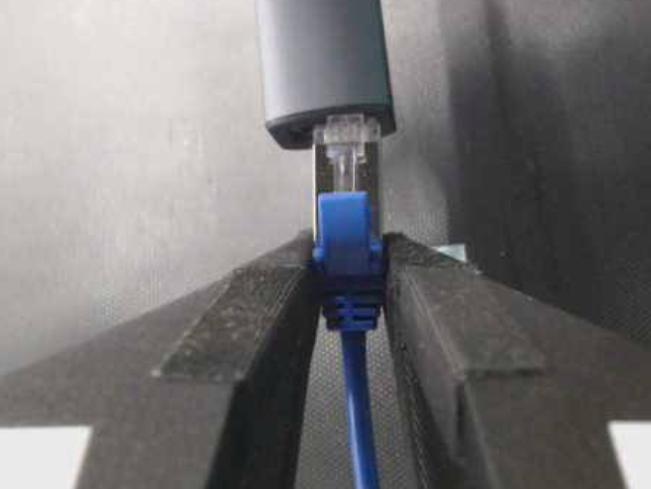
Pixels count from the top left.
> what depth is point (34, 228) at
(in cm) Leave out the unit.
24.3
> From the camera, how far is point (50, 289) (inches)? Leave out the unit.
9.2
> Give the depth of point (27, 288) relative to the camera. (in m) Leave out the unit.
0.236
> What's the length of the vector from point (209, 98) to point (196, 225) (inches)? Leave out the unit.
1.3
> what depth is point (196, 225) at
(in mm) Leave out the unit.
228
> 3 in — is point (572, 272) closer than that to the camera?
no
